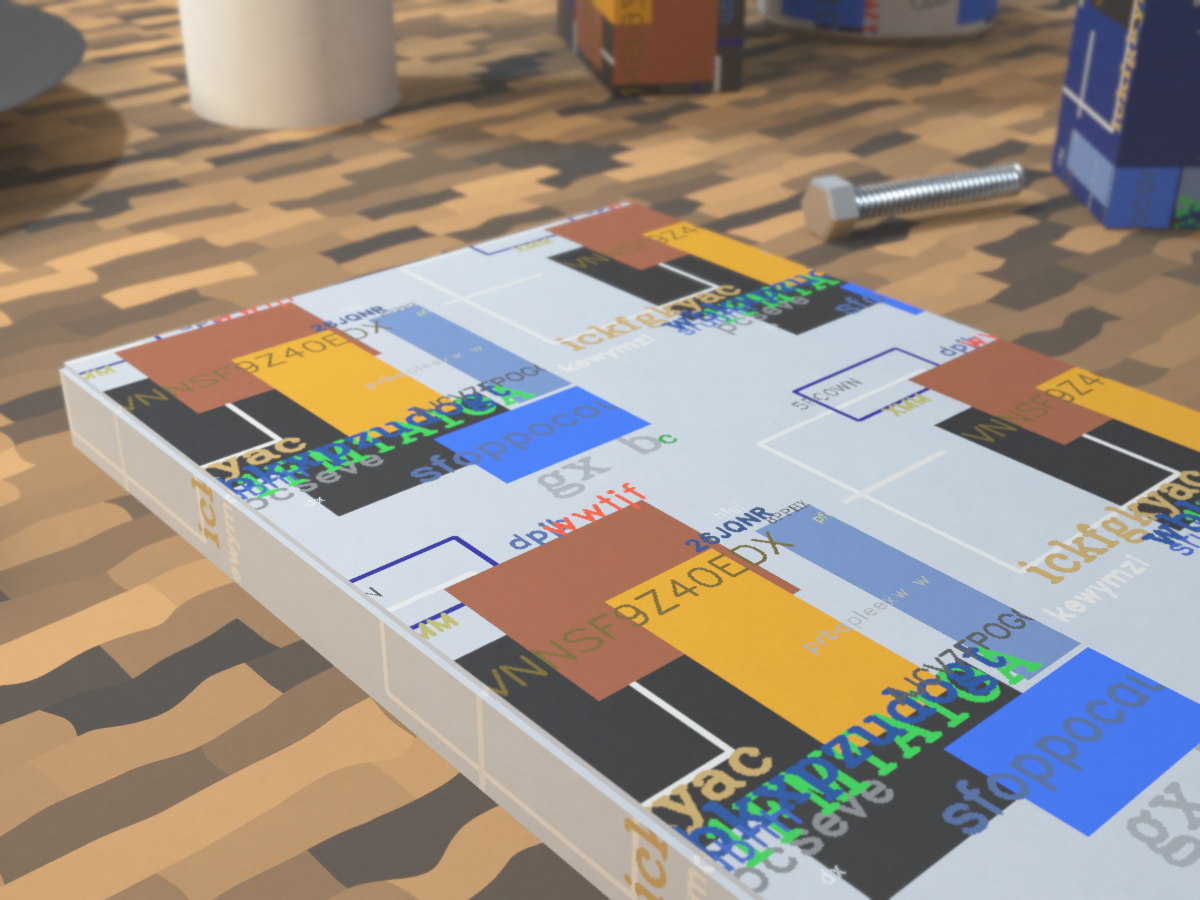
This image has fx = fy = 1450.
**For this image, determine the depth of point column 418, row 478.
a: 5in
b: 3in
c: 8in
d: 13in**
c

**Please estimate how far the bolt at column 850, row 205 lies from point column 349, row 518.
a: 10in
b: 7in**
b

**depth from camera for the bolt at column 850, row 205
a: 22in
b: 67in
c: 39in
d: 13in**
d

